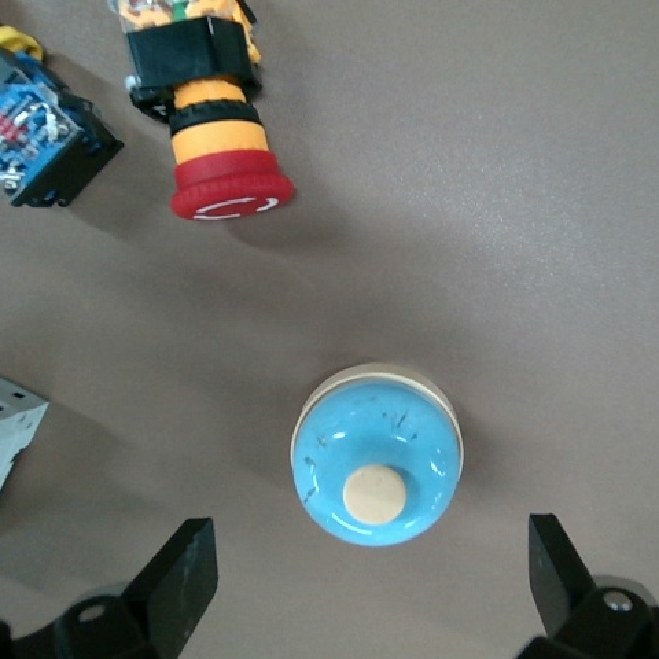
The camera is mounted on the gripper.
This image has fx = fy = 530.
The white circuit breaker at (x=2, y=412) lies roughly 0.131 metres from the fingertips.
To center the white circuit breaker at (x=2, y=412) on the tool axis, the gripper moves 0.126 metres to the left and 0.030 metres up.
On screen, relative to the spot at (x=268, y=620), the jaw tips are higher.
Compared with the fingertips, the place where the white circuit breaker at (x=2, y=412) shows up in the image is higher.
